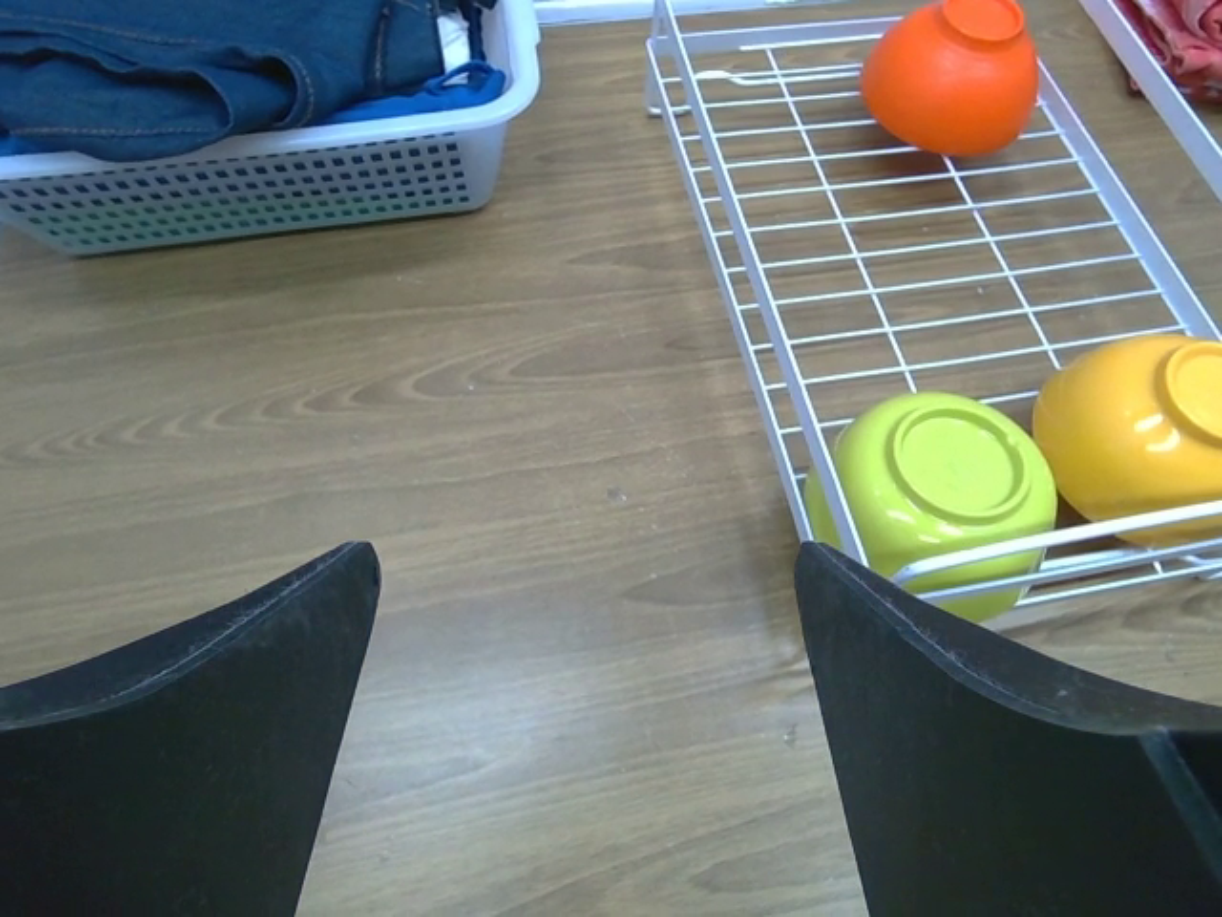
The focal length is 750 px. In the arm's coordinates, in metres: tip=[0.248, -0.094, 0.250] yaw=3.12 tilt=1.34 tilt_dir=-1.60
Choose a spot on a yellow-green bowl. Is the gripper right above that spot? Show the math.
Yellow-green bowl: at (940, 476)
Going straight down, the gripper lands at: (586, 725)
Gap right in the image: about 0.147 m
Gap up in the image: about 0.088 m
Image right, in the arm's axes = (cos(yaw), sin(yaw)) = (cos(3.12), sin(3.12)) = (-1.000, 0.022)
Image up, in the arm's axes = (-sin(yaw), cos(yaw)) = (-0.022, -1.000)
Move = gap right * image right + gap up * image up = 0.147 * (-1.000, 0.022) + 0.088 * (-0.022, -1.000) = (-0.149, -0.085) m
Target = tip + move = (0.248, -0.094) + (-0.149, -0.085) = (0.099, -0.179) m
Length of the move = sqrt((-0.149)^2 + (-0.085)^2) = 0.172 m
Lined up (within 0.02 m)? 0.172 >= 0.02, so no
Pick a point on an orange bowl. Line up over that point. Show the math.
Orange bowl: at (1127, 425)
Going straight down, the gripper lands at: (586, 725)
Gap right in the image: about 0.246 m
Gap up in the image: about 0.120 m
Image right, in the arm's axes = (cos(yaw), sin(yaw)) = (cos(3.12), sin(3.12)) = (-1.000, 0.022)
Image up, in the arm's axes = (-sin(yaw), cos(yaw)) = (-0.022, -1.000)
Move = gap right * image right + gap up * image up = 0.246 * (-1.000, 0.022) + 0.120 * (-0.022, -1.000) = (-0.249, -0.115) m
Target = tip + move = (0.248, -0.094) + (-0.249, -0.115) = (-0.001, -0.209) m
Length of the move = sqrt((-0.249)^2 + (-0.115)^2) = 0.274 m
Lined up already (within 0.02 m)? 0.274 >= 0.02, so no
